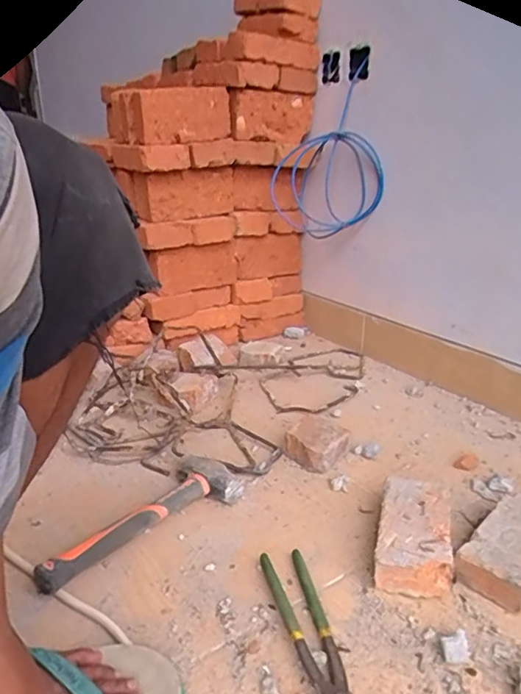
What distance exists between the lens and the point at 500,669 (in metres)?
0.525

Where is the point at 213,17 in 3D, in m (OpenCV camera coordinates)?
(-0.100, -0.707, 1.179)

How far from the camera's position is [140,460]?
841 mm

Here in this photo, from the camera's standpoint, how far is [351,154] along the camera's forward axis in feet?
3.412

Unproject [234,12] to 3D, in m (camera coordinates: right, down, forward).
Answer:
(-0.053, -0.674, 1.108)

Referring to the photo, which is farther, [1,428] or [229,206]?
[229,206]

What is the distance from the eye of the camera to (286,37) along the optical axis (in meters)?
0.983

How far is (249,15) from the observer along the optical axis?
41.95 inches

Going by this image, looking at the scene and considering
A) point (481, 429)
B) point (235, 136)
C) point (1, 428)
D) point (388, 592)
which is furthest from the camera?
point (235, 136)

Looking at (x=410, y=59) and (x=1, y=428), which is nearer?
(x=1, y=428)

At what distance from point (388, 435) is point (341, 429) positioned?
0.108 metres

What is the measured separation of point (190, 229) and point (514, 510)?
2.502 ft

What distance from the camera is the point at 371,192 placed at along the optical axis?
1043mm

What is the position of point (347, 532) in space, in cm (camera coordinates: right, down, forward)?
(11.1, 23.6, 69.9)

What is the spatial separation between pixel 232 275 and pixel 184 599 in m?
0.741

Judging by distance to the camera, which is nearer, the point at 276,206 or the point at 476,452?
the point at 476,452

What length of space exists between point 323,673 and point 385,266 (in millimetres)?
796

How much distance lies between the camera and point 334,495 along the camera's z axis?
0.770 metres

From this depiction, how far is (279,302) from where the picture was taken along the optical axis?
129.5 centimetres

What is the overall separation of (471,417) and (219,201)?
0.633m

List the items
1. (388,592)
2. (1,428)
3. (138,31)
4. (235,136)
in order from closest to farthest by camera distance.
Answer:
(1,428) → (388,592) → (235,136) → (138,31)

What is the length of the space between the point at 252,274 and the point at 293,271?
10.8 centimetres

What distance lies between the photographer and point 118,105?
3.430 feet
